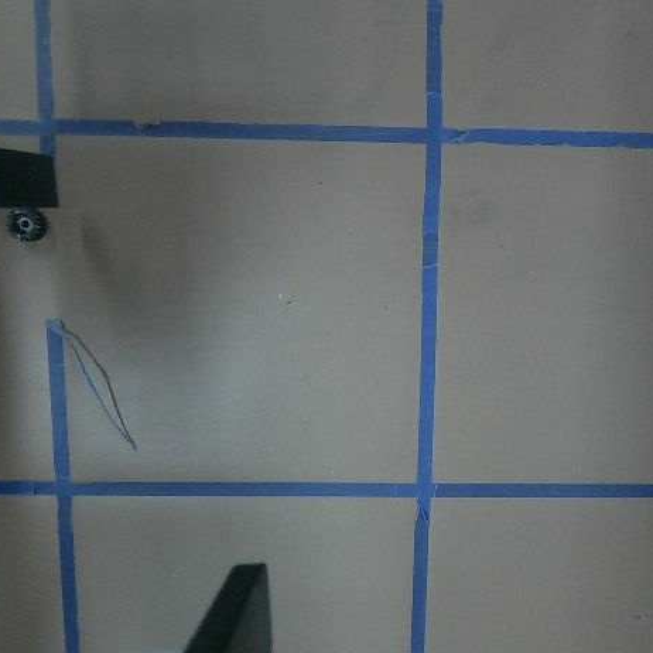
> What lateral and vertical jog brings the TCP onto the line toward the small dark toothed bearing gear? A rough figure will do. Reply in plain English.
You'd go 26 cm left and 10 cm up.
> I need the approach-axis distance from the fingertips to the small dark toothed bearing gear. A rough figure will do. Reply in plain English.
The small dark toothed bearing gear is 27 cm ahead.
